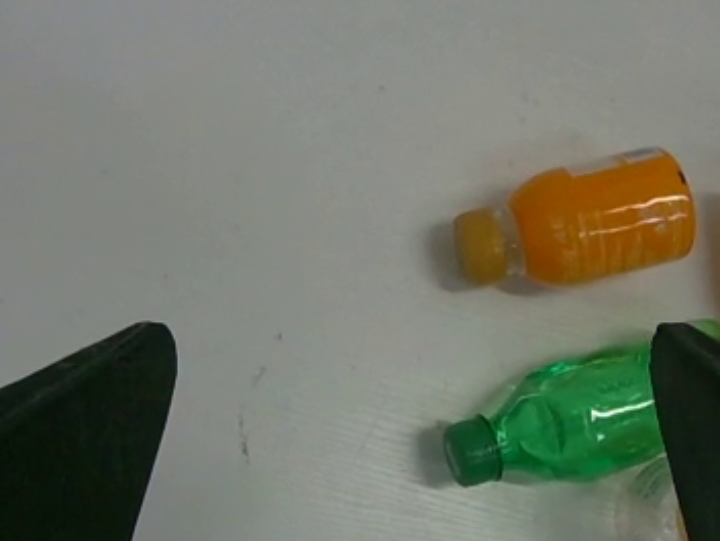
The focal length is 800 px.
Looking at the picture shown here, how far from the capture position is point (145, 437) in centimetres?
14.2

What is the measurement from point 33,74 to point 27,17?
3.3 cm

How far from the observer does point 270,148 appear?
1.399 ft

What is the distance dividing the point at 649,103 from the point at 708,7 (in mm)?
96

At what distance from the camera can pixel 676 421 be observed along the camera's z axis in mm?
131

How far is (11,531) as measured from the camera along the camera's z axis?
0.100 meters

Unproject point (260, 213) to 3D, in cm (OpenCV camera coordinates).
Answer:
(-5.0, -3.0, 41.6)

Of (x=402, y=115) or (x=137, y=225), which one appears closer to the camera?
(x=137, y=225)

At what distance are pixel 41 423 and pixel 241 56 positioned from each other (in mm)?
359

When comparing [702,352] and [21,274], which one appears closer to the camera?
[702,352]

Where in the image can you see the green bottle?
(580, 417)

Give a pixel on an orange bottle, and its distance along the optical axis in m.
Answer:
[592,217], 0.379 m

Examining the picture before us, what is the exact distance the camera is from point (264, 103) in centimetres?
43.3

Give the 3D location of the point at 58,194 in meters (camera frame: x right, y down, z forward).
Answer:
(-0.145, -0.037, 0.401)

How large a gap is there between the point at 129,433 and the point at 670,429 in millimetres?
91

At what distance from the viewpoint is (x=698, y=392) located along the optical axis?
11.8cm

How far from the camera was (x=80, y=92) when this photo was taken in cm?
41.7

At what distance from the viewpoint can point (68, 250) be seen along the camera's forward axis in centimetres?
39.4
